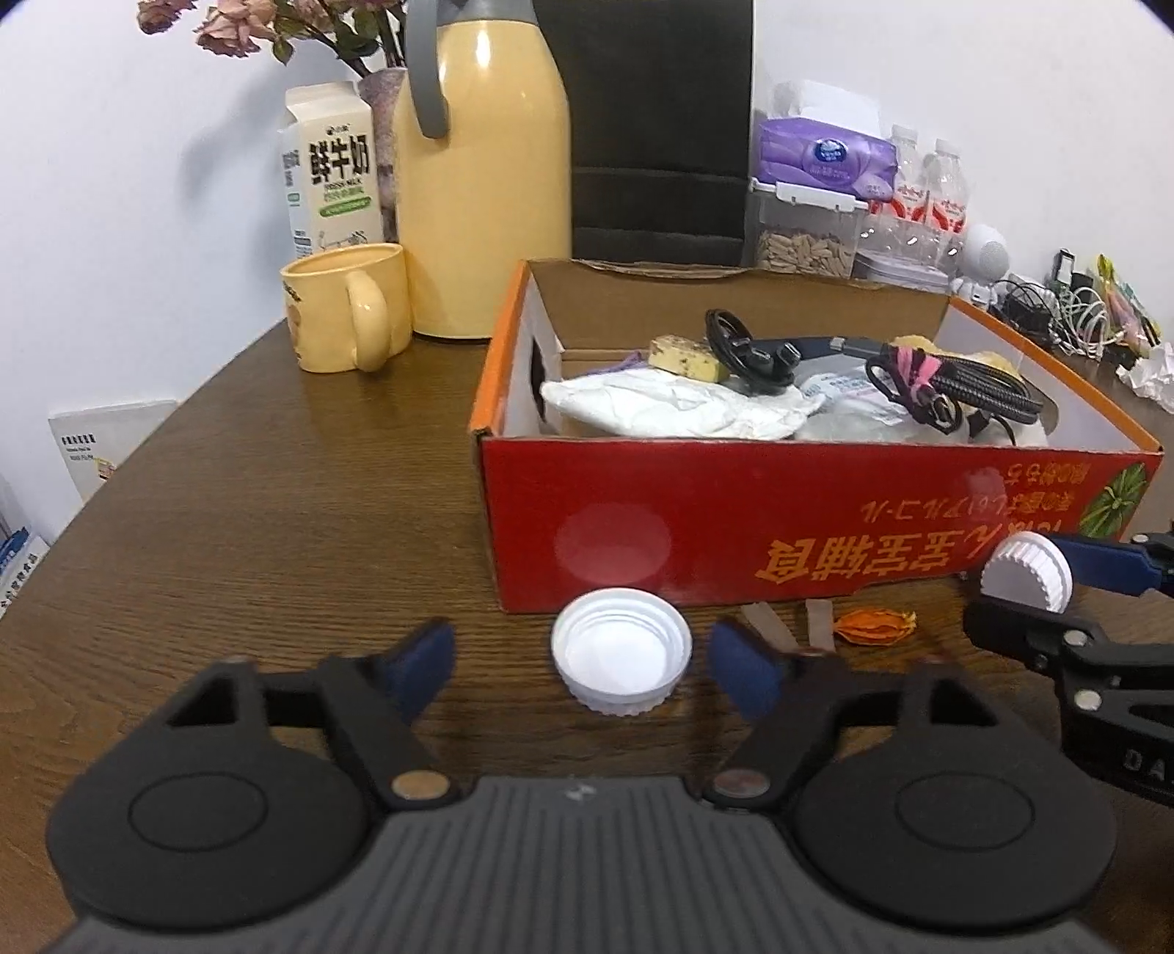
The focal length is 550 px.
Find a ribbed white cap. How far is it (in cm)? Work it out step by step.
Position in the image: (621, 663)
Opposite edges: (551, 652), (692, 652)
Apparent size = 692 − 551 = 141 px
Real size ≈ 4.1 cm
Depth = focal length × real size / apparent size = 550 × 4.1 / 141 = 16.0 cm
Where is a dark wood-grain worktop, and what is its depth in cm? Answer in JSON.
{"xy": [279, 514], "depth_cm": 23.1}
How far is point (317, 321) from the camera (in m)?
0.334
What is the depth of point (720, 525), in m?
0.161
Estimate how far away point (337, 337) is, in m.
0.342
